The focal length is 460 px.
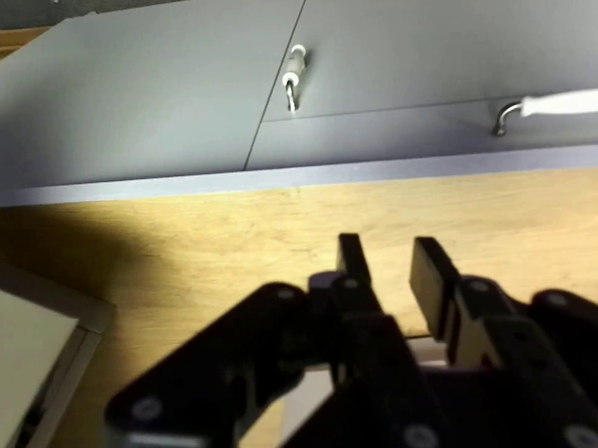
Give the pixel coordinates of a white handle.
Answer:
[585, 102]

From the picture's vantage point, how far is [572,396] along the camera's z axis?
7.8 centimetres

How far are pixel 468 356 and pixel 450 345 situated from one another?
0.059 ft

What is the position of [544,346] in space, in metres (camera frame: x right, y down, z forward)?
(0.051, 0.025, 0.095)

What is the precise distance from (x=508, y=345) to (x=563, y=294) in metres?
0.041

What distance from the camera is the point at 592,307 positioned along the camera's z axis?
0.392ft

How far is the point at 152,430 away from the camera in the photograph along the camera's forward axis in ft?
0.258

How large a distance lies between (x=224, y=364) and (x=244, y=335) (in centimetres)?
1.1

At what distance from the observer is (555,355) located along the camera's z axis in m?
0.093

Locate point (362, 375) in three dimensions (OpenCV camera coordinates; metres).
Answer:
(0.012, 0.029, 0.087)

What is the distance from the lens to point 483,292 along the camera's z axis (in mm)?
127

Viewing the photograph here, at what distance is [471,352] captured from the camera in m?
0.117

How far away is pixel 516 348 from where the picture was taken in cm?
9.5

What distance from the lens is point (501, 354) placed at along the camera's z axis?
93mm
